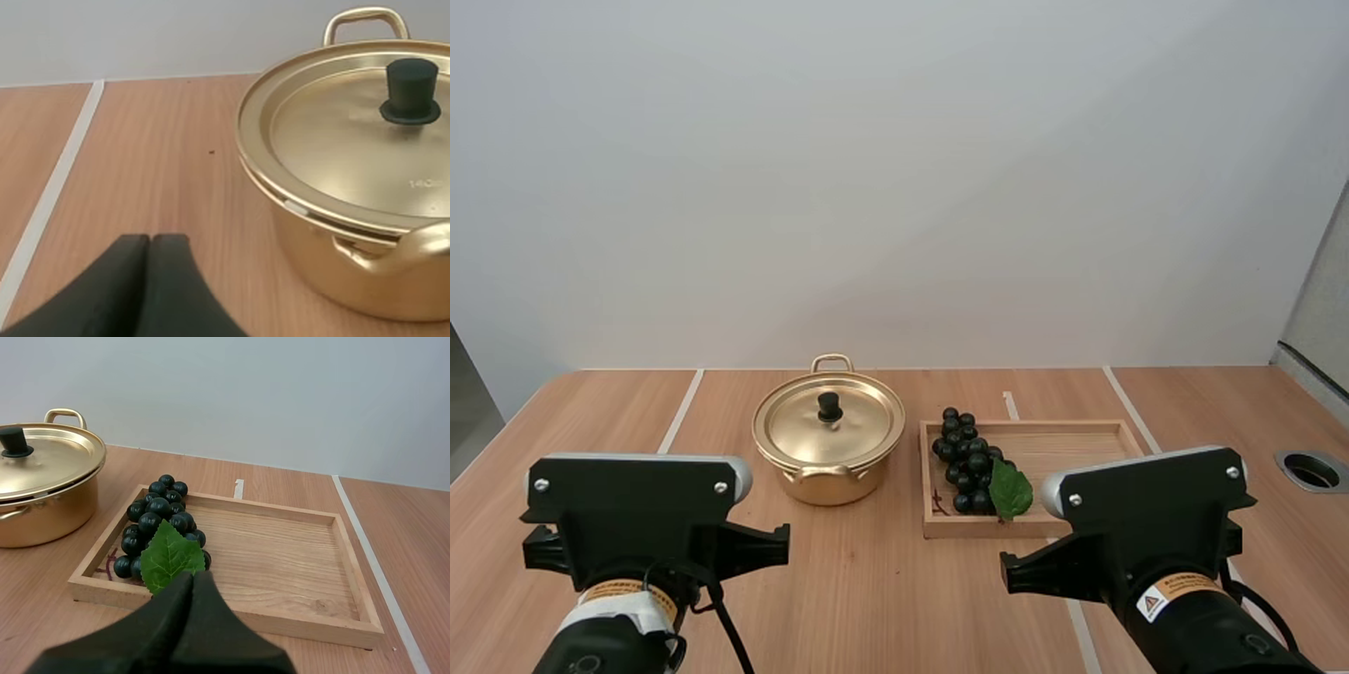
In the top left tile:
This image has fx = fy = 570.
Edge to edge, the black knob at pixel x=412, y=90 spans 2 centimetres.
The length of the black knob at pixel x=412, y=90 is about 3 centimetres.
